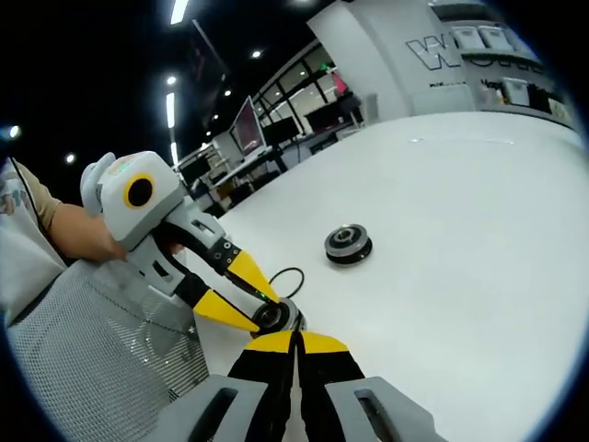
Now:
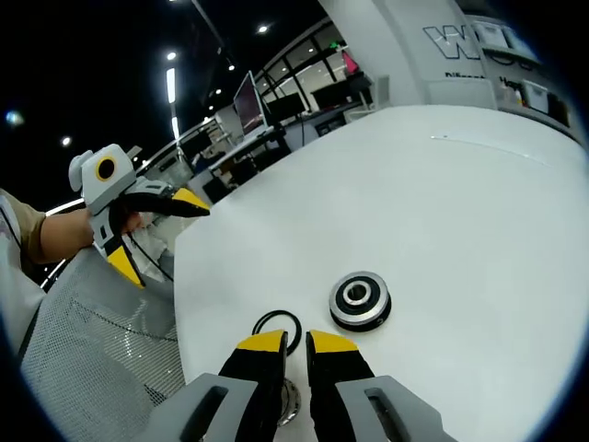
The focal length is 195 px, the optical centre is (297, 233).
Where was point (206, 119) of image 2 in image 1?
[204, 145]
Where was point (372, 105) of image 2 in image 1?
[362, 123]
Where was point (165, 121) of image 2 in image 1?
[163, 146]
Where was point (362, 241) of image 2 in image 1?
[348, 215]
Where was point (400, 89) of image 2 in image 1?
[388, 105]
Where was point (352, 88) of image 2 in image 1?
[343, 109]
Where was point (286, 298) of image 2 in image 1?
[291, 259]
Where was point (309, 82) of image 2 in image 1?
[302, 105]
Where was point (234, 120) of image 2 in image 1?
[231, 145]
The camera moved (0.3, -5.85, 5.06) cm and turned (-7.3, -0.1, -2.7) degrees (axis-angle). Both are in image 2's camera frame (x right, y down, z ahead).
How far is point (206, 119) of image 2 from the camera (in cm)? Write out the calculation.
Match in image 1: (204, 145)
Lens distortion: too large to triangulate
Depth ≈ 389.0 cm
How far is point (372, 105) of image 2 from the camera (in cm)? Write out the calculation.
Match in image 1: (362, 123)
Lens distortion: too large to triangulate
Depth ≈ 164.5 cm
